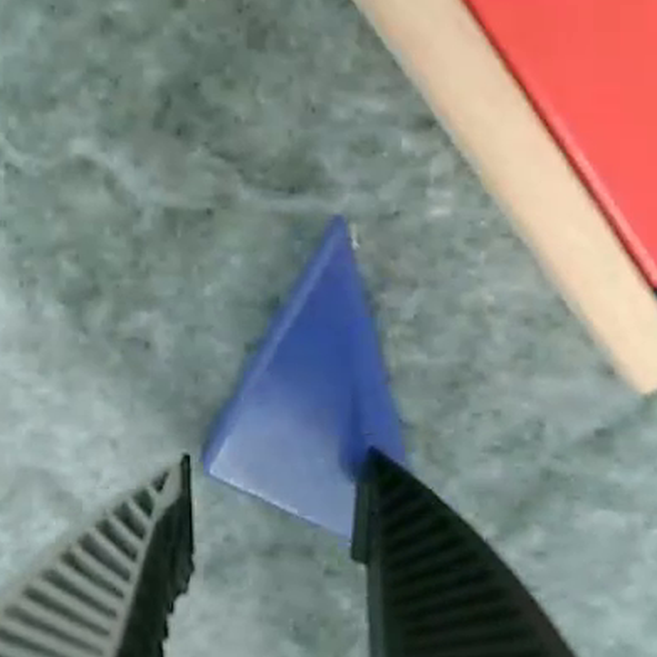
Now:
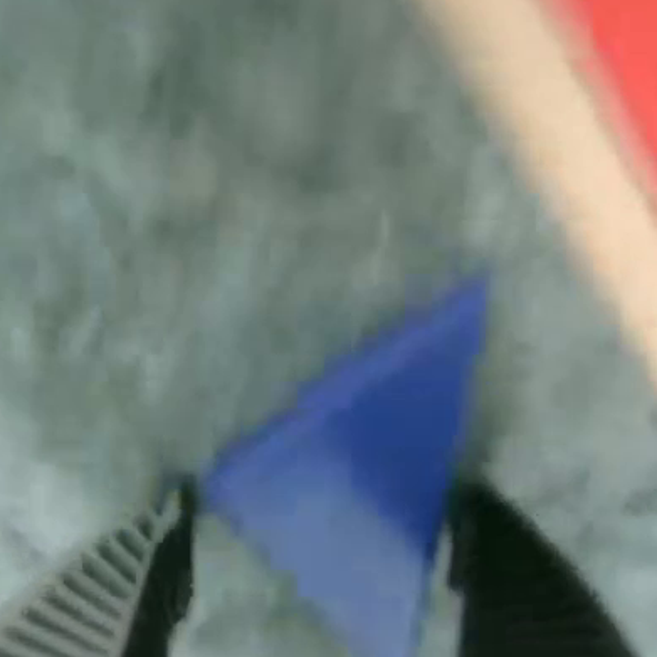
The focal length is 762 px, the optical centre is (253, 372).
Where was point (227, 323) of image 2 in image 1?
[230, 287]
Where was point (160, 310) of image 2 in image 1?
[173, 275]
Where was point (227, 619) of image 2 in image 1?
[231, 555]
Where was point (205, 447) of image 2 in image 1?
[211, 397]
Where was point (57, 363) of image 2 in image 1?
[86, 322]
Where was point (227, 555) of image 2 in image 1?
[230, 495]
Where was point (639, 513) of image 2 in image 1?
[590, 457]
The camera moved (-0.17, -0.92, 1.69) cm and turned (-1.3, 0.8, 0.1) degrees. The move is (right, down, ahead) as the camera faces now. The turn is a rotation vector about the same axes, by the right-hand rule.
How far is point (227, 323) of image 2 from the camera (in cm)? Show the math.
Same point in image 1: (230, 287)
Lens distortion: small
With the camera's turn undone = (230, 287) rotated by (1.3, -0.8, -0.1) degrees = (219, 269)
Parallax in y = 269 − 323 = -54 px
Pixels from centre = 269 − 372 = -103 px
Depth = (focal length × move down − pixels from centre × move ahead) ÷ parallax = (762 × (-0.92) − (-103) × 1.69) ÷ (-54) = (-701.04 − (-174.07)) ÷ (-54) = -526.97 ÷ (-54) = 9.8 cm
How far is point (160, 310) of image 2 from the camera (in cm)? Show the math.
Same point in image 1: (173, 275)
Lens distortion: small
With the camera's turn undone = (173, 275) rotated by (1.3, -0.8, -0.1) degrees = (162, 257)
Parallax in y = 257 − 310 = -53 px
Pixels from centre = 257 − 372 = -115 px
Depth = (focal length × move down − pixels from centre × move ahead) ÷ parallax = (762 × (-0.92) − (-115) × 1.69) ÷ (-53) = (-701.04 − (-194.35)) ÷ (-53) = -506.69 ÷ (-53) = 9.6 cm
